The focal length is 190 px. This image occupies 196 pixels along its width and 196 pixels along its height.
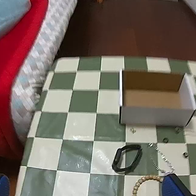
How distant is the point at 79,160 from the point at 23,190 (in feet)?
0.493

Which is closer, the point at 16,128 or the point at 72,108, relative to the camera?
the point at 72,108

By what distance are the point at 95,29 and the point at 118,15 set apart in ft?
1.268

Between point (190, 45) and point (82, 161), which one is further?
point (190, 45)

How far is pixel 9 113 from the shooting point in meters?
0.524

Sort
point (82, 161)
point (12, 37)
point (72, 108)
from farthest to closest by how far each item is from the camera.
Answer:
point (12, 37) → point (72, 108) → point (82, 161)

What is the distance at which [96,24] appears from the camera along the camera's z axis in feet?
5.614

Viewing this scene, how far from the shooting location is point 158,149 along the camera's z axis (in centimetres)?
41.0

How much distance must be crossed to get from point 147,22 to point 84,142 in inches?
64.16

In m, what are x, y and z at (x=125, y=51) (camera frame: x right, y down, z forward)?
(0.215, -0.363, 1.396)

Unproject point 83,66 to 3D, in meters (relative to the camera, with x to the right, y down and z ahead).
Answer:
(-0.048, -0.108, 0.617)

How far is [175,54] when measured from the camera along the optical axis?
4.476ft

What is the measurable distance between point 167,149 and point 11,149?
1.758 feet

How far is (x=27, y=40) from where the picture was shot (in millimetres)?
691

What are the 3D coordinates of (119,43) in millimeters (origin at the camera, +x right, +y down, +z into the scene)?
(179, -442, 1467)

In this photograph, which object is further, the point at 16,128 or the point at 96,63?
the point at 96,63

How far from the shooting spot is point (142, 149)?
0.414 metres

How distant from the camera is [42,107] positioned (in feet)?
1.681

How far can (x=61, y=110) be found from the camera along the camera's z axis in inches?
19.73

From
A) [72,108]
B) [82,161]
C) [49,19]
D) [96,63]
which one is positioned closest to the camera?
[82,161]

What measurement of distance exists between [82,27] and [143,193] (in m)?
1.621

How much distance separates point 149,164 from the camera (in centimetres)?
38.9

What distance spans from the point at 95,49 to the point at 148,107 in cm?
111.8
